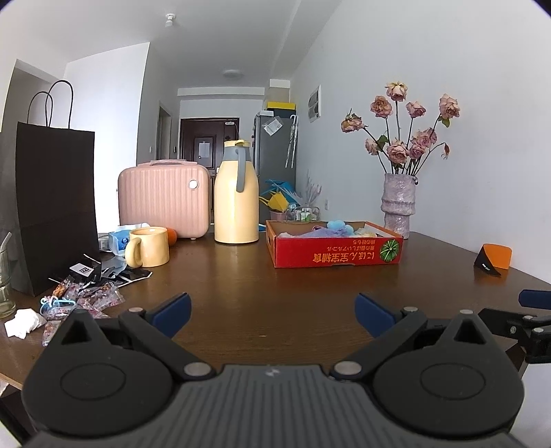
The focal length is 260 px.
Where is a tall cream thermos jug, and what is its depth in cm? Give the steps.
Pixel: (236, 185)
Edge pixels: (214, 191), (258, 191)
Apparent size = 258 - 214 = 44 px
Actual size ≈ 13.2 cm
Distance = focal length × actual size / apparent size = 260 × 13.2 / 44 = 78.0 cm
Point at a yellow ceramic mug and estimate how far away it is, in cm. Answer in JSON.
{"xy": [146, 249], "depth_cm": 52.9}
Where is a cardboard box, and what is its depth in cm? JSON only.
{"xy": [289, 252], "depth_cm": 56.4}
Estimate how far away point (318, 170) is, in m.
2.505
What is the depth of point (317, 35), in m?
2.206
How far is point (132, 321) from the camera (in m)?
0.078
